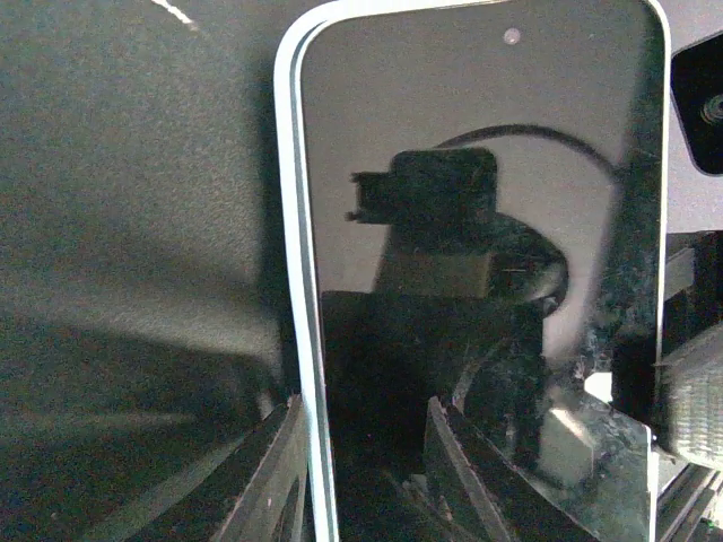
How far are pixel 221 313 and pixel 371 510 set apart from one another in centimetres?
6.4

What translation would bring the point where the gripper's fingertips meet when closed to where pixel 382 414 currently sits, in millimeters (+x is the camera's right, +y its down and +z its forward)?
(4, 2, 15)

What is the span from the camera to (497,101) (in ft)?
0.362

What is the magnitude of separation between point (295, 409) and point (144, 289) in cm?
3.6

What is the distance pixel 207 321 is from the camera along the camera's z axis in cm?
9.0

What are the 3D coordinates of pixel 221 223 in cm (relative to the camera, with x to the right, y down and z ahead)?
(-2.9, -1.1, 9.1)

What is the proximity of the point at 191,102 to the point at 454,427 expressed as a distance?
0.257 feet

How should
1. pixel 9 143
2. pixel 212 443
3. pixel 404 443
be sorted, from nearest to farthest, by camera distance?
pixel 9 143 → pixel 212 443 → pixel 404 443

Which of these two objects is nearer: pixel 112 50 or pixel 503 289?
pixel 112 50

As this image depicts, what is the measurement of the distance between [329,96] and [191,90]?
0.031m

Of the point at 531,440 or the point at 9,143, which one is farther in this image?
the point at 531,440

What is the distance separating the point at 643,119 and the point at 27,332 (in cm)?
14.5

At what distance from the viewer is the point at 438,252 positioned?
0.112 meters

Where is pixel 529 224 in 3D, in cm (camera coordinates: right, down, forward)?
(4.4, -1.3, 11.6)

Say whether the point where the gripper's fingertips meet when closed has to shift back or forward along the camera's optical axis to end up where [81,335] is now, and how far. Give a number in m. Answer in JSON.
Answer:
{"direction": "back", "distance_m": 0.020}

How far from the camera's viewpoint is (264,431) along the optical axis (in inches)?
2.99

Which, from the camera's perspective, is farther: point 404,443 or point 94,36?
point 404,443

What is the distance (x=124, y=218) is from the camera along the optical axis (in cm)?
7.9

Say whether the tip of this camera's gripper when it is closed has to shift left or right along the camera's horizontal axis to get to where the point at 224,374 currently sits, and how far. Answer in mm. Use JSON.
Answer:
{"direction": "left", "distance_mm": 30}

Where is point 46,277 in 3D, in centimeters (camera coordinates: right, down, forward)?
(-5.1, 0.0, 7.1)

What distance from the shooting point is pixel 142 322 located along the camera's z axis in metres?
0.082

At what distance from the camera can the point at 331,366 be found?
107 millimetres

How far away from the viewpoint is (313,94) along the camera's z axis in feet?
0.329

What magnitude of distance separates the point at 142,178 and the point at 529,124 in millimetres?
91

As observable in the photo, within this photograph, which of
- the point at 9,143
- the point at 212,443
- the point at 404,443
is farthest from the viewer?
the point at 404,443

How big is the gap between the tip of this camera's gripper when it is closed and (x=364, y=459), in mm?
20

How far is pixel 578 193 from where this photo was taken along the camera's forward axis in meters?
0.117
